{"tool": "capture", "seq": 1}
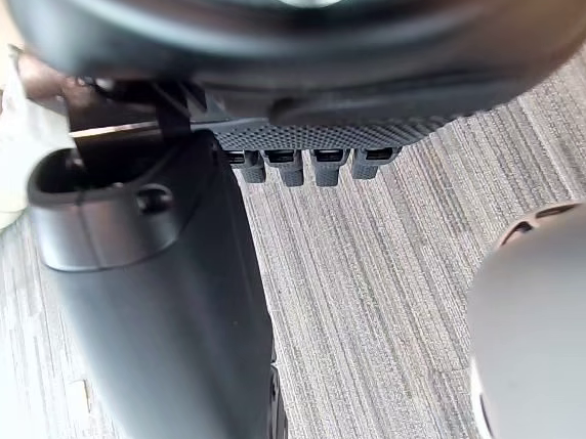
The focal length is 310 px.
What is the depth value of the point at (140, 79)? Approximately 54 millimetres.
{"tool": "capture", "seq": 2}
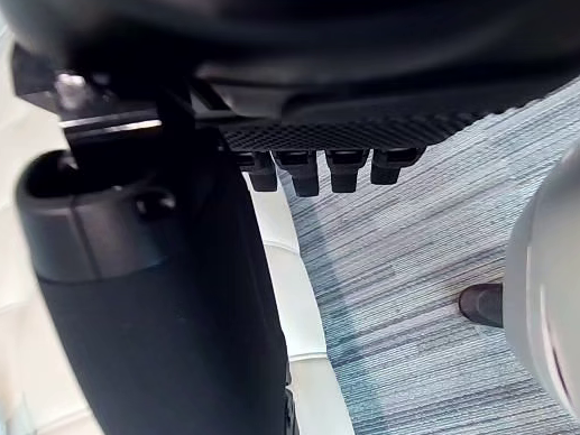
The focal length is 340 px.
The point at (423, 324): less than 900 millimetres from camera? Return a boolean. True
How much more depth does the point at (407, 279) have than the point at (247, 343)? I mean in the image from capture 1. 537 millimetres farther.
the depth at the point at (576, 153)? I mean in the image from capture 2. Roughly 169 millimetres.
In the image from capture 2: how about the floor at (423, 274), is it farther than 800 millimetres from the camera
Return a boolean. False
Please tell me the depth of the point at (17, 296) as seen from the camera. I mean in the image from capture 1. It's 1280 millimetres away.
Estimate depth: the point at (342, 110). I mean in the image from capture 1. That's 61 millimetres.
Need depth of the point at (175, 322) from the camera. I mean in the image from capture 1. About 54 millimetres from the camera.
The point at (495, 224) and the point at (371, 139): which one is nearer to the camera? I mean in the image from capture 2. The point at (371, 139) is the nearer one.
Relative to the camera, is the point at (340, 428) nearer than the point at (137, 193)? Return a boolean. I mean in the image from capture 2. False
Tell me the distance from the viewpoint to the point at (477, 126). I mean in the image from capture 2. It's about 670 millimetres away.
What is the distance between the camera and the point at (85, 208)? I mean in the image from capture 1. Roughly 46 millimetres from the viewpoint.
